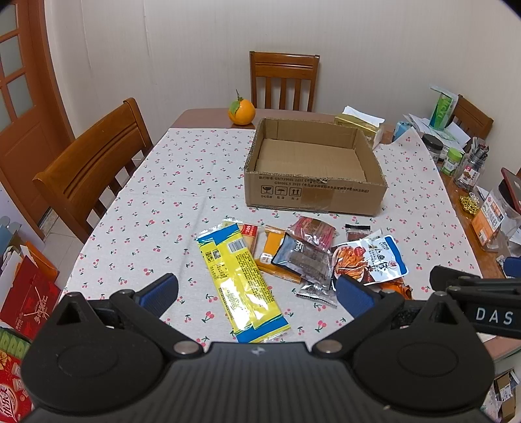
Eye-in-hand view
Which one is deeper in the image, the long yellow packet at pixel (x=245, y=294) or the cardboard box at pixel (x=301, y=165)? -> cardboard box
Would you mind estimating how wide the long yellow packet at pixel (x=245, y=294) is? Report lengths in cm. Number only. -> 6.2
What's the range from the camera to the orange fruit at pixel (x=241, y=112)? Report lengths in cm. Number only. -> 65.0
